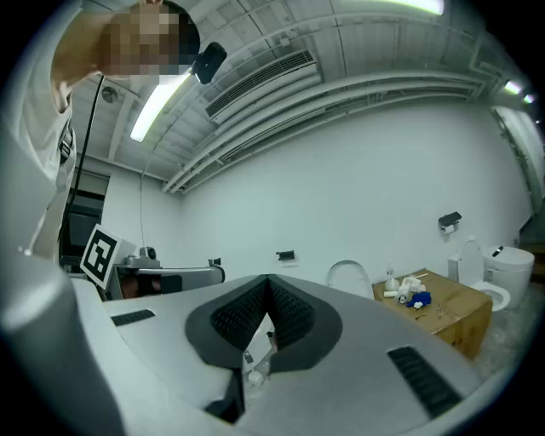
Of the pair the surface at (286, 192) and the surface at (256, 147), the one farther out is the surface at (256, 147).
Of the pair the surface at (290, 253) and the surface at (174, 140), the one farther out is the surface at (174, 140).
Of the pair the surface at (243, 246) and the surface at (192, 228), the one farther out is the surface at (192, 228).
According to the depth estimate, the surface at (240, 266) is 5 feet from the camera.
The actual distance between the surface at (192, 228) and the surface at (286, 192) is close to 7 feet.
